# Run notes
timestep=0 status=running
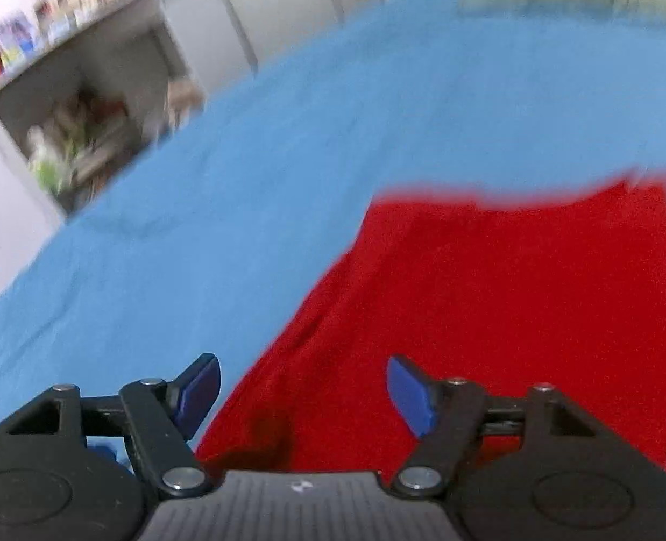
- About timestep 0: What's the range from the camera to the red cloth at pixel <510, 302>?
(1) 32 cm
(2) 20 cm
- (2) 20 cm
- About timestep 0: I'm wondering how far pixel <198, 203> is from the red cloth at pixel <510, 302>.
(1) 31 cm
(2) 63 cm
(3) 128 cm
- (1) 31 cm
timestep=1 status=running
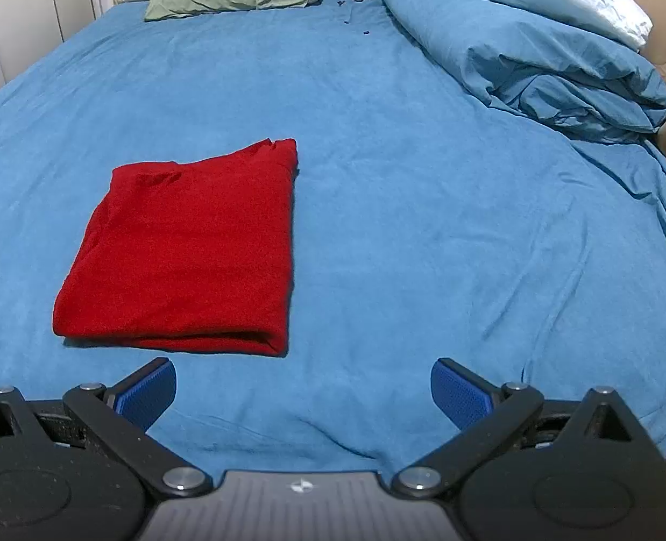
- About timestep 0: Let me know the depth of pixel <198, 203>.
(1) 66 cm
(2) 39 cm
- (2) 39 cm
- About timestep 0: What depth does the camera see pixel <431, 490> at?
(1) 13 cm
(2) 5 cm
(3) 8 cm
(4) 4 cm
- (2) 5 cm
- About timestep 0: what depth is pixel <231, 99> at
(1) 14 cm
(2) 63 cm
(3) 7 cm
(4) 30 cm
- (2) 63 cm
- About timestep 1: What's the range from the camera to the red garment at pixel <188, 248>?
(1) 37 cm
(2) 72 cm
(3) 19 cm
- (1) 37 cm
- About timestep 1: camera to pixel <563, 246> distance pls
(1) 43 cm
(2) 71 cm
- (1) 43 cm
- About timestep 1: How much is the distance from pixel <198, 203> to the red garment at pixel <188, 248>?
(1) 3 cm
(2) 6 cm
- (2) 6 cm
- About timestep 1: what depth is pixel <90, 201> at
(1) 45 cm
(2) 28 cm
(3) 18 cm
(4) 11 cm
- (1) 45 cm
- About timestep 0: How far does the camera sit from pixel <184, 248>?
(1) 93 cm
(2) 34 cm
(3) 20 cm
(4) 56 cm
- (2) 34 cm
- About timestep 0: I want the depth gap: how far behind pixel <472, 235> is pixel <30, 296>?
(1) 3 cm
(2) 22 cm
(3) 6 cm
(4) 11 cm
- (4) 11 cm
